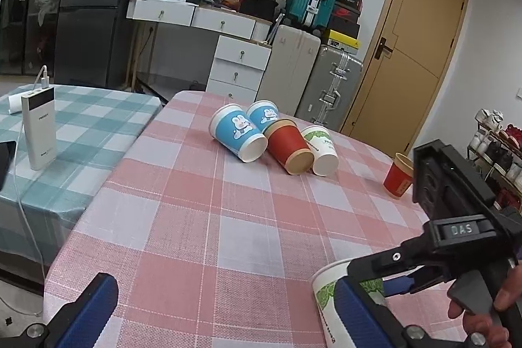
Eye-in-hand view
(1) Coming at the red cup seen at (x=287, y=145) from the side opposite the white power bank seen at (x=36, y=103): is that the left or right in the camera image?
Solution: right
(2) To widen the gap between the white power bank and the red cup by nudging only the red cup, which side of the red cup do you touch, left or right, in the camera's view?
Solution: left
